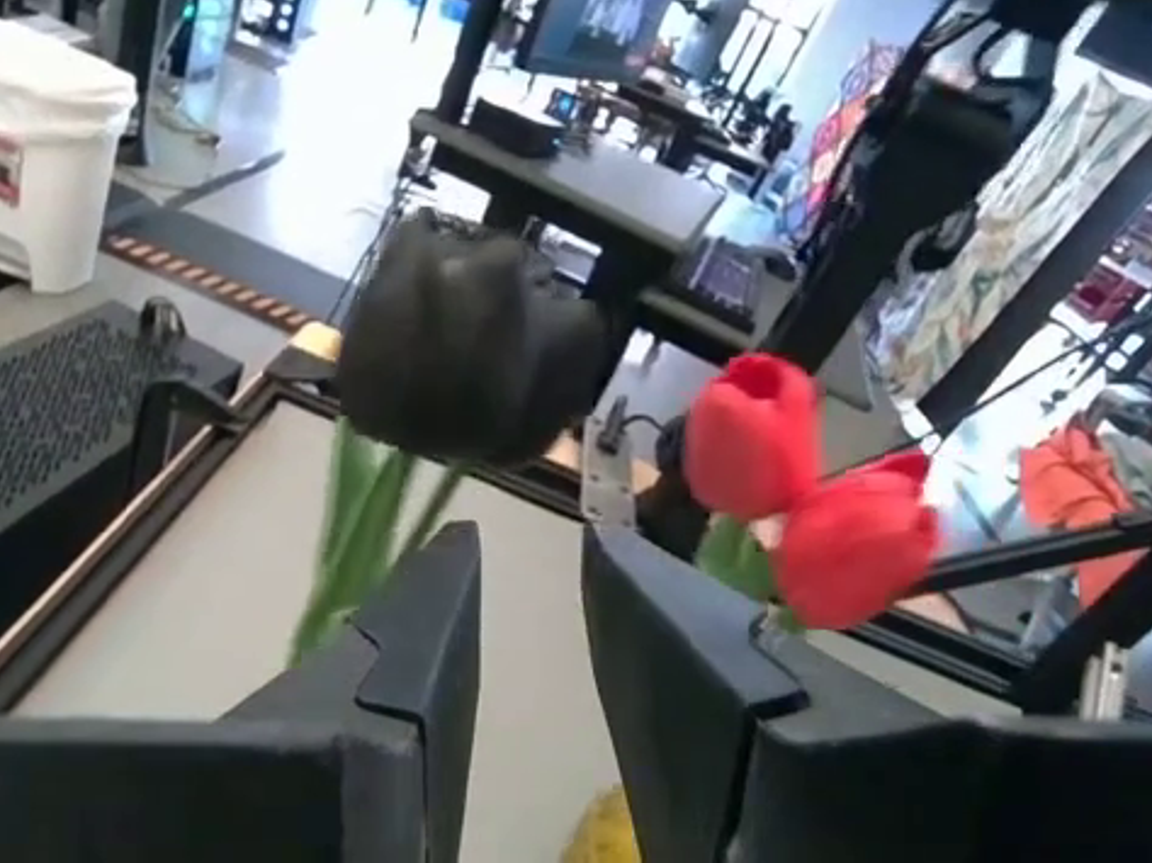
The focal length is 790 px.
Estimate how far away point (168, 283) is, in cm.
249.2
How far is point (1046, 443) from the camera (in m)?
2.545
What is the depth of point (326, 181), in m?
3.758
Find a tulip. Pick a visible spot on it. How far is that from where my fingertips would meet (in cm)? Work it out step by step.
Where the fingertips would meet: at (536, 571), depth: about 11.0 cm
Tulip: at (859, 533), depth: about 17.9 cm
Ahead = object depth - fingertip depth = 17.9 - 11.0 = 6.9 cm
Right of the fingertips: about 8.0 cm
Down from the fingertips: about 0.4 cm
Total distance = sqrt(ahead^2 + right^2 + down^2) = sqrt(6.9^2 + 8.0^2 + 0.4^2) = 10.6 cm
